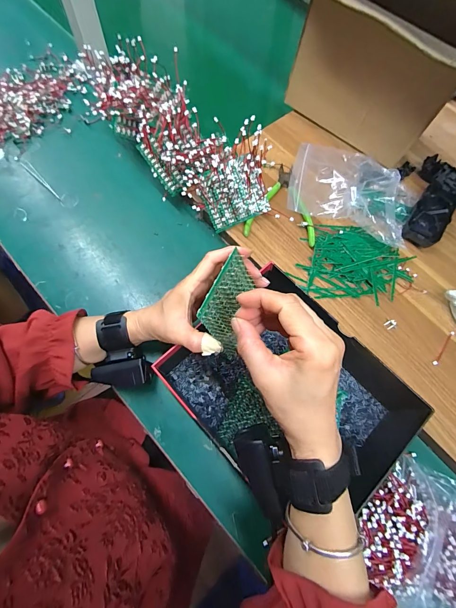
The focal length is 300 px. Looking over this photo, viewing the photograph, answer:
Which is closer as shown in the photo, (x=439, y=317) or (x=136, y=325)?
(x=136, y=325)

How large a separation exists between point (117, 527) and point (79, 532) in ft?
0.11

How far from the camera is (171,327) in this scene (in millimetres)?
304

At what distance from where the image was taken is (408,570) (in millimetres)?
306

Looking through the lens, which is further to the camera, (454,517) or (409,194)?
(409,194)

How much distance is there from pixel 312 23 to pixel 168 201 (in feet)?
1.05

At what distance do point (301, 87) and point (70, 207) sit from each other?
16.90 inches

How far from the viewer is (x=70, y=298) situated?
419 millimetres

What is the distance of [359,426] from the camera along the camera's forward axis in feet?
1.23

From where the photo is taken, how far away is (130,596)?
0.22 metres

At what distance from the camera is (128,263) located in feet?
1.48

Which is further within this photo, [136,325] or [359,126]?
[359,126]

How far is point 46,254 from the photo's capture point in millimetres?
443

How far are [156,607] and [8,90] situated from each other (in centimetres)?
76.1

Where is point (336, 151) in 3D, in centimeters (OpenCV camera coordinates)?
(18.2, -25.6, 49.9)

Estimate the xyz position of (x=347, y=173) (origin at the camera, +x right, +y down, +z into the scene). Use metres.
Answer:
(0.193, -0.212, 0.482)

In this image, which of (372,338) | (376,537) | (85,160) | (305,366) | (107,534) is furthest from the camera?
(85,160)

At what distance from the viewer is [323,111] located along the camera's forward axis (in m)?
0.51

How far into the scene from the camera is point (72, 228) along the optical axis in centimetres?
46.2

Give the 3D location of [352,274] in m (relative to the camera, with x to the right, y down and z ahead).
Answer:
(0.176, -0.041, 0.422)

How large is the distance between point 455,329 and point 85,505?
1.582ft

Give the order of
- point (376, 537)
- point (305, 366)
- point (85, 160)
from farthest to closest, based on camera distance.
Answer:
point (85, 160)
point (376, 537)
point (305, 366)

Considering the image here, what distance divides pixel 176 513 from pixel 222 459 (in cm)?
17.4
